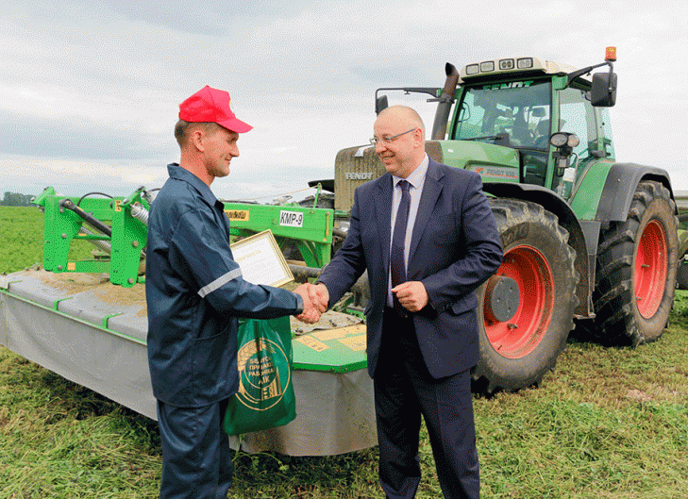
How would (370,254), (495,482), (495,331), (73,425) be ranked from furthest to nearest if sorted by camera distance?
(495,331)
(73,425)
(495,482)
(370,254)

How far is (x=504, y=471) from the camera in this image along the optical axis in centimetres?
304

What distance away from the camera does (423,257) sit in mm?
2209

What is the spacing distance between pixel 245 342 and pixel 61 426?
1965mm

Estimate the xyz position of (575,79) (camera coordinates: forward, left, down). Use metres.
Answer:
(5.05, -2.10, -1.54)

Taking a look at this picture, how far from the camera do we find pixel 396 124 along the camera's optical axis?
2184 millimetres

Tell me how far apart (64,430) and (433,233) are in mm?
2647

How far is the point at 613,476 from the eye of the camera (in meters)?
3.03

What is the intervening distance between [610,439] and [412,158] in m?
2.35

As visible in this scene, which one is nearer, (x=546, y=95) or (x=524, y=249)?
(x=524, y=249)

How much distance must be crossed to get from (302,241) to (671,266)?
4227mm

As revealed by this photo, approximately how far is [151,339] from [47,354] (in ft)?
7.43

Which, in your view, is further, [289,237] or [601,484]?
[289,237]

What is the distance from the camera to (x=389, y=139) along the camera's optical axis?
7.23ft

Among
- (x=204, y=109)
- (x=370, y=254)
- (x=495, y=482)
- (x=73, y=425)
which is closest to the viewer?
(x=204, y=109)

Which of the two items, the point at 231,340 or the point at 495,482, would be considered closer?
the point at 231,340

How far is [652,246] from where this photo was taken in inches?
240

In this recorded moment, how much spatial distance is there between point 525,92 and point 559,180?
0.83m

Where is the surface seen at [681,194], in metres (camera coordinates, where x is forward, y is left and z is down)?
(7.45, -4.52, -0.73)

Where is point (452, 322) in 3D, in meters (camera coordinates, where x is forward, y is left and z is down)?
(2.22, -0.43, 0.29)

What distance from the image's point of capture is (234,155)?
2.04 meters

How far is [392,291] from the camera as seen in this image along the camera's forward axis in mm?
2236

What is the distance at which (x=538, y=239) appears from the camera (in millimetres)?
3967
